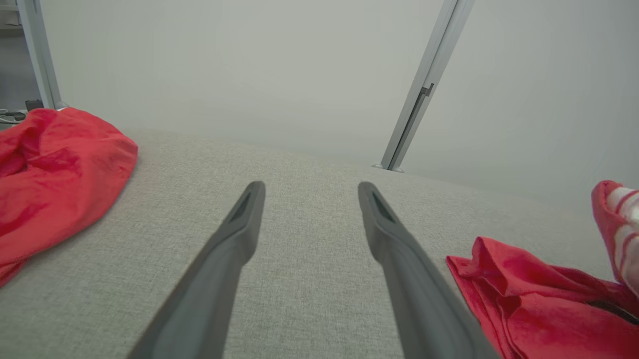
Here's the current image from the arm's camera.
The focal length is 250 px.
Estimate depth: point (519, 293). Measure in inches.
7.9 inches
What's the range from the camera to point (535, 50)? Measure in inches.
23.5 inches
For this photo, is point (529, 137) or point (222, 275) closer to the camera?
point (222, 275)
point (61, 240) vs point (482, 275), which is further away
point (482, 275)
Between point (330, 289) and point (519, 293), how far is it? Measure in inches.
6.3 inches
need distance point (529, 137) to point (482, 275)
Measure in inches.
28.0 inches
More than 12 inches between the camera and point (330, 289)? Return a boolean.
false
